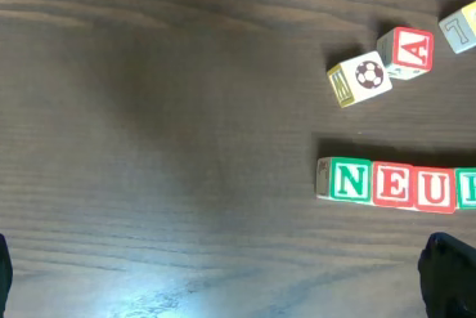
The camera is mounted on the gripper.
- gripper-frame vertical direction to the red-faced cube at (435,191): down
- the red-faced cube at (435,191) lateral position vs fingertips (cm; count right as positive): 15.5
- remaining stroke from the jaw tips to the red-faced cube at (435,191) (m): 0.163
